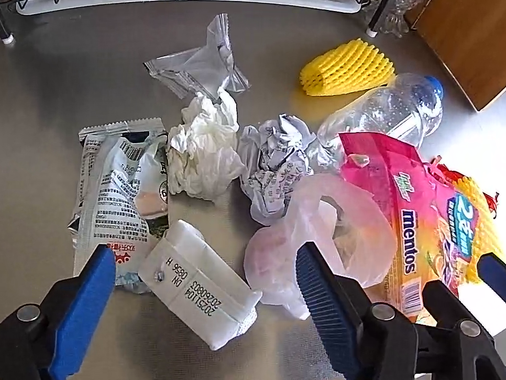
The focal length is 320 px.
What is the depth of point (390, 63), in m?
0.256
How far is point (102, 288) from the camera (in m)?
0.095
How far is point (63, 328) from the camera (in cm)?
6.6
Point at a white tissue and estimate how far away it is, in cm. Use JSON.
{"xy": [203, 161], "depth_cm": 19.7}
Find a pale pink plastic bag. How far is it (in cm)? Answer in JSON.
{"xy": [360, 253], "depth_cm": 15.4}
